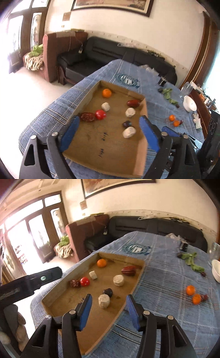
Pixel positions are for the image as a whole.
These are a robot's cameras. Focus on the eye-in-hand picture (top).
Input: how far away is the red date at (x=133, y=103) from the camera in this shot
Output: Approximately 12.1 inches.
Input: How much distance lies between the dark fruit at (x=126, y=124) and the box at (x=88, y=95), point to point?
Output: I'd say 6.0 inches.
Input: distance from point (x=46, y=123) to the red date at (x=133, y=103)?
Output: Roughly 11.7 inches in a straight line.
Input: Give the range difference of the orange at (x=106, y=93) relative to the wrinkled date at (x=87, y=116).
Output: About 3.6 inches further away.
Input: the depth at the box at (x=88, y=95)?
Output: About 10.6 inches.
